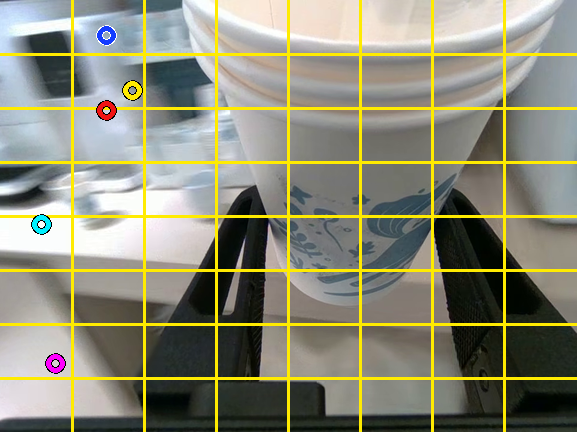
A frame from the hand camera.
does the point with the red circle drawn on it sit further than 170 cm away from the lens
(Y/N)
N
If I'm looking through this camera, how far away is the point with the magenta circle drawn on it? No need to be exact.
95 cm
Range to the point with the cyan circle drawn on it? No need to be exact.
85 cm
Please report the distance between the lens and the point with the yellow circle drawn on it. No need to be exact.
89 cm
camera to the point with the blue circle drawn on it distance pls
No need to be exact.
84 cm
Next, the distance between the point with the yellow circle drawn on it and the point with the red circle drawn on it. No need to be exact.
8 cm
